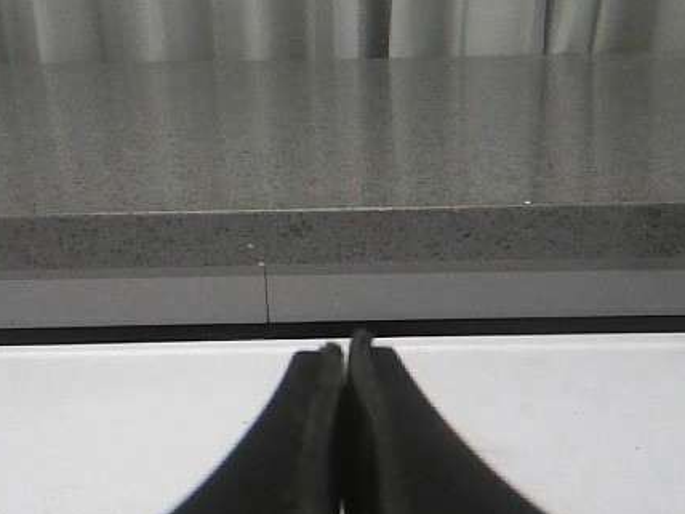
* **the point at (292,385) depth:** 4.3 inches.
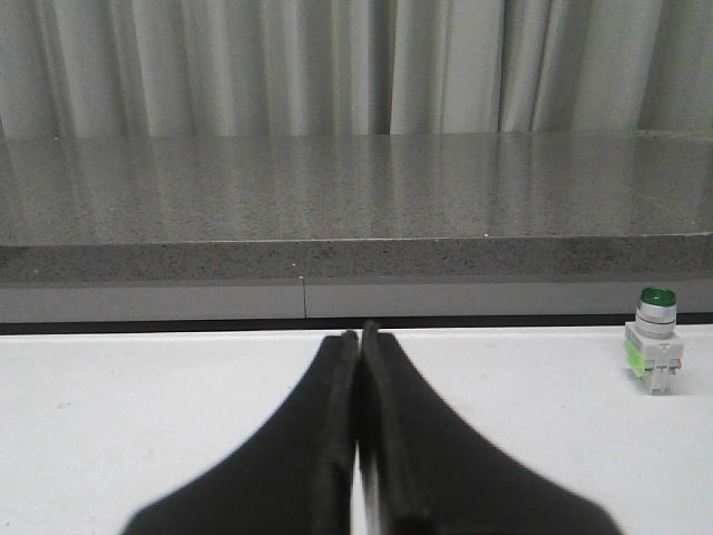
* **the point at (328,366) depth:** 4.2 inches.
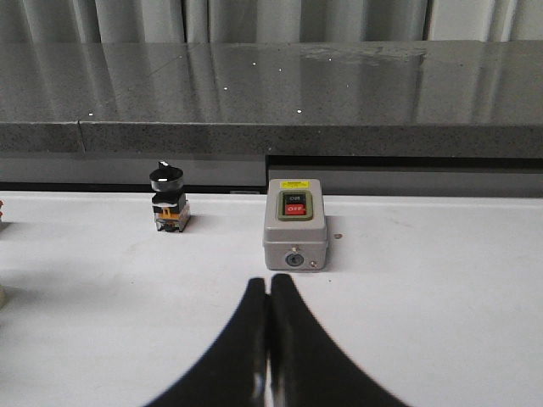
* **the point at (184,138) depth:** 19.3 inches.
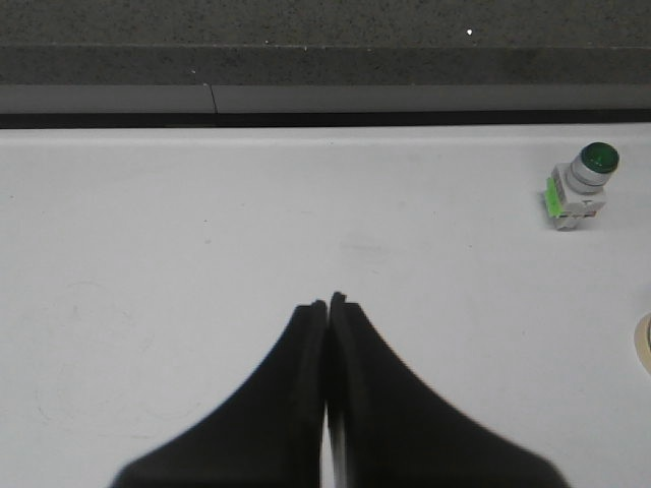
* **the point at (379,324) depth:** 14.5 inches.
